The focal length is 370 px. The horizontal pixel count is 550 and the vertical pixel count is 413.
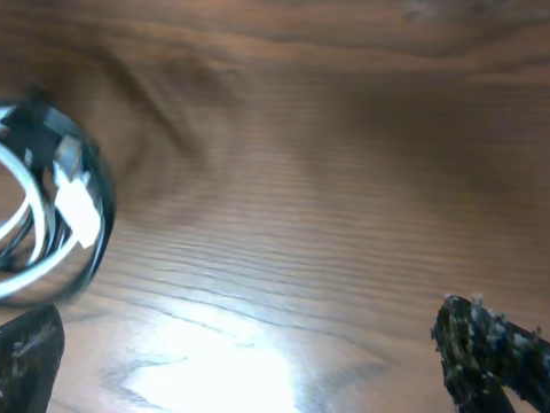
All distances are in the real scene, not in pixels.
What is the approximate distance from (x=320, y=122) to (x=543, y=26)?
0.460 ft

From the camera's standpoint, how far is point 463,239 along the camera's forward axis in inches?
9.23

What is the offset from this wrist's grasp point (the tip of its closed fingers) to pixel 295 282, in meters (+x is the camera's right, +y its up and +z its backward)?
(0.021, -0.015, -0.149)

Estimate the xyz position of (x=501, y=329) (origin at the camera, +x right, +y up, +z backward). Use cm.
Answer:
(4.7, -2.5, -8.1)

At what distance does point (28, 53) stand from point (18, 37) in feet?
0.052

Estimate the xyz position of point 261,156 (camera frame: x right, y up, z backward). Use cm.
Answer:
(-0.9, 3.3, -24.8)

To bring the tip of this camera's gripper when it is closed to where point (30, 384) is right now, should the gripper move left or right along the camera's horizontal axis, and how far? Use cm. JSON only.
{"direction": "left", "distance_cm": 4.5}

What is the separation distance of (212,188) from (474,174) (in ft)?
0.537

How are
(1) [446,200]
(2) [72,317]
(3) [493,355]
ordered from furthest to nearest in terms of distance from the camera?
(2) [72,317] > (1) [446,200] > (3) [493,355]

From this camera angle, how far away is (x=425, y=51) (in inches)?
9.44

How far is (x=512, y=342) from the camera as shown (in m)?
0.076

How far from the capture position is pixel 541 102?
233 mm

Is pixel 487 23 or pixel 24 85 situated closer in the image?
pixel 487 23

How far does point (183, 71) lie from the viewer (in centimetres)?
25.5

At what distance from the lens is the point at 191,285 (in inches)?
9.83

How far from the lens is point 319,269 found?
242 mm

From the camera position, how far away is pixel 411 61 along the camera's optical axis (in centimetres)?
24.0

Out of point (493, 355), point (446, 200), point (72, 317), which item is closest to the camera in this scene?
point (493, 355)

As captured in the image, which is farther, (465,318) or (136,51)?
(136,51)

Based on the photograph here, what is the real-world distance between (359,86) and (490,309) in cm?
15.7

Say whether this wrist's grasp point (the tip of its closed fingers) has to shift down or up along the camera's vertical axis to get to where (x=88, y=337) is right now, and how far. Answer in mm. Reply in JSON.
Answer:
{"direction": "down", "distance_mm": 60}

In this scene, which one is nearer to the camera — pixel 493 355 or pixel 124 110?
pixel 493 355

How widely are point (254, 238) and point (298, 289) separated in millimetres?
44

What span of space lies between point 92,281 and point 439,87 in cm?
26.6

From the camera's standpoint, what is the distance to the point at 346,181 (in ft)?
0.794

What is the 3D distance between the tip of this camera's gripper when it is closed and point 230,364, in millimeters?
168

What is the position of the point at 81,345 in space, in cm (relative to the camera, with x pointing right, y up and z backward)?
(-13.9, -10.1, -25.6)
